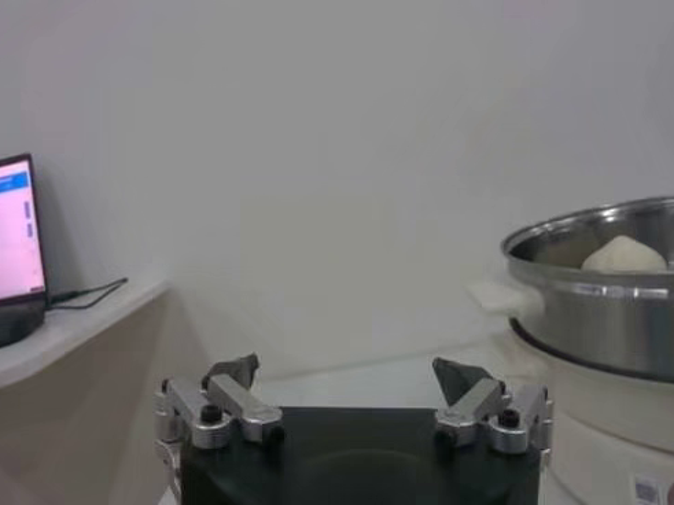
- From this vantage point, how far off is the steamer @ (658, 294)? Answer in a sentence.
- The z-distance from the camera to the steamer @ (658, 294) is 284 mm.
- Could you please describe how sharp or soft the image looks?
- The image looks slightly soft and a little grainy.
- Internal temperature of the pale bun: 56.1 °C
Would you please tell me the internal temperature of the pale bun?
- The internal temperature of the pale bun is 56.1 °C.
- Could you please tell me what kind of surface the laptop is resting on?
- A white shelf or ledge
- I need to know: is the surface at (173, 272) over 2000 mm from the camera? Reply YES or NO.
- NO.
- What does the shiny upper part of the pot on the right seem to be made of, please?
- Shiny metal, perhaps stainless steel
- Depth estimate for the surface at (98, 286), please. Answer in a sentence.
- In this image, the depth of the surface at (98, 286) is roughly 779 mm.
